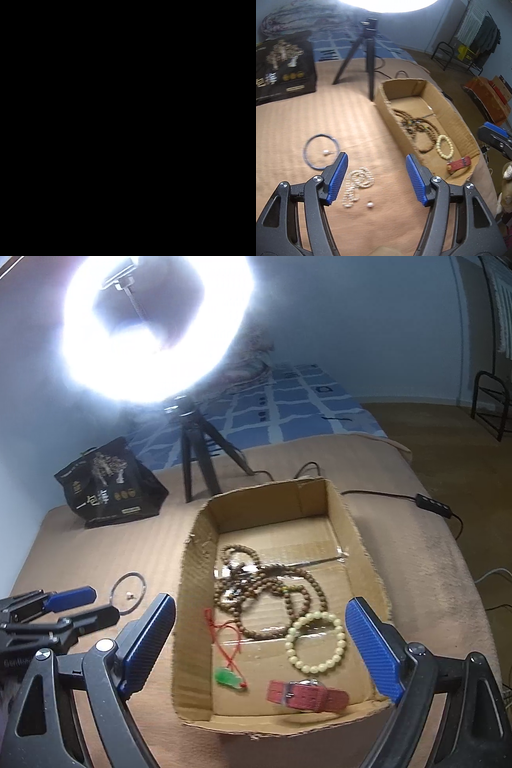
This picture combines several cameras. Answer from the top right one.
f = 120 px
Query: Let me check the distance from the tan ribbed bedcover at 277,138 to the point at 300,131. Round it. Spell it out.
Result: six centimetres
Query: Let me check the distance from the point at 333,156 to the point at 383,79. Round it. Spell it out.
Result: twenty-seven centimetres
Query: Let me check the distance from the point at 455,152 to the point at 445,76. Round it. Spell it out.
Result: one hundred forty-nine centimetres
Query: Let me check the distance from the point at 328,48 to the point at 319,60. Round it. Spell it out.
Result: fourteen centimetres
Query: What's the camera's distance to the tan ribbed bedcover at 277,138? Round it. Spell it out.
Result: eighteen centimetres
